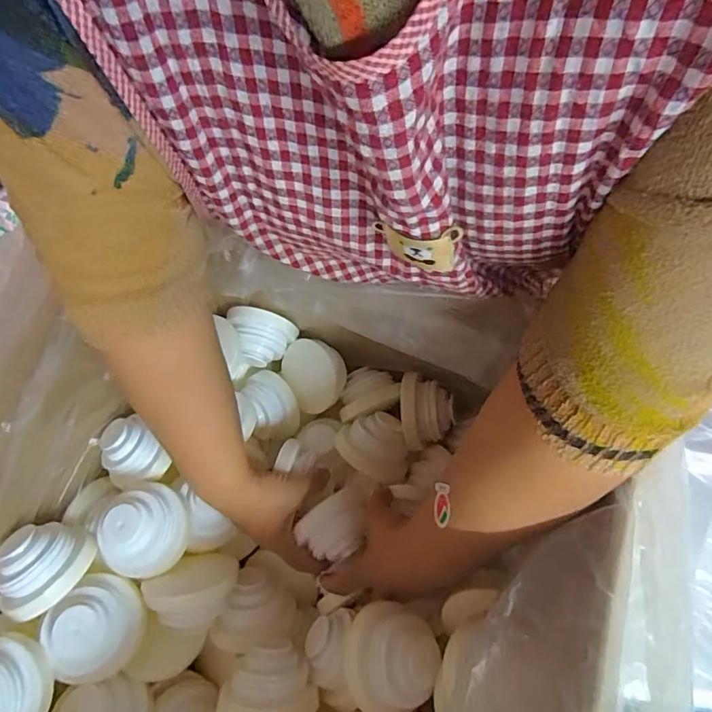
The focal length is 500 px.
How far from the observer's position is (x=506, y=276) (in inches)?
13.97

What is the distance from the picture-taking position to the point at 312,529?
48.1 cm

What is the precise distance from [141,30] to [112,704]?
50.5 centimetres

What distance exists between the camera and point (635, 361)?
22.8 cm

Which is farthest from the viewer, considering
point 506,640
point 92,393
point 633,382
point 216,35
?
point 92,393

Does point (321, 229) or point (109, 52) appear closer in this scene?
point (109, 52)

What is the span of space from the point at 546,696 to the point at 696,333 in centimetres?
19.6

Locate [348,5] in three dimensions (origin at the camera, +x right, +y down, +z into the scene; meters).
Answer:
(-0.003, -0.114, 0.162)

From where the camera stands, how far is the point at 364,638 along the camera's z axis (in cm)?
41.2

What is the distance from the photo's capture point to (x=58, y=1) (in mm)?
182

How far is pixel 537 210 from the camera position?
0.778ft

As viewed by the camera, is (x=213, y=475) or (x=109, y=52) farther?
(x=213, y=475)

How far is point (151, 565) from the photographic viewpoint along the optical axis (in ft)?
1.485

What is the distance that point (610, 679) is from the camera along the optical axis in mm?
243

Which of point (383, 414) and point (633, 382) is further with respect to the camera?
point (383, 414)

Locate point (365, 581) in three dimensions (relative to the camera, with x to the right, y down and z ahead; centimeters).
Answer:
(0.9, 21.0, 46.3)

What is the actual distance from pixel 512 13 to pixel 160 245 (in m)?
0.244

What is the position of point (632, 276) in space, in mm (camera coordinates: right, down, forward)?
(118, -34, 212)

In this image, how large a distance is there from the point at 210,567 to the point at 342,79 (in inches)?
18.02

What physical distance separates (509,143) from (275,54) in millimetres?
104

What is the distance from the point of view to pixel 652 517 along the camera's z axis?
0.284 metres

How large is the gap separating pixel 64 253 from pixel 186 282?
0.079m

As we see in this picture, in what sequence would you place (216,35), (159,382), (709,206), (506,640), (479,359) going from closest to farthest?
(709,206)
(216,35)
(506,640)
(159,382)
(479,359)
